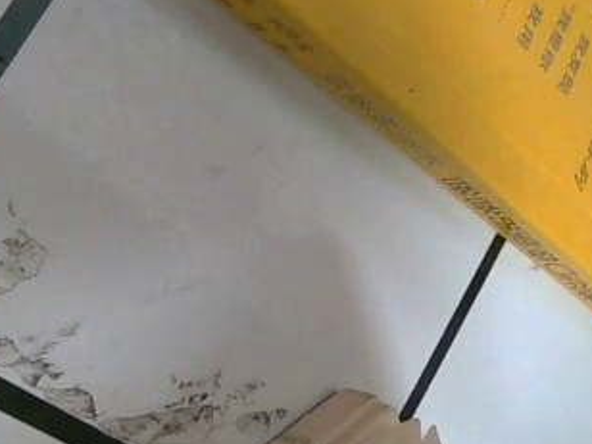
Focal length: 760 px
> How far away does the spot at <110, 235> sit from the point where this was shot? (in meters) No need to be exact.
0.10 m
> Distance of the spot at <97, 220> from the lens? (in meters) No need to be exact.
0.10 m
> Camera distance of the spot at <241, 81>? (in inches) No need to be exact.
4 in
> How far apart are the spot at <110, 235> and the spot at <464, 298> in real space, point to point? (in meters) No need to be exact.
0.08 m
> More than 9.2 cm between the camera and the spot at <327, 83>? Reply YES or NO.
YES
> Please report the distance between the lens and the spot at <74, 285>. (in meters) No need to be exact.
0.10 m
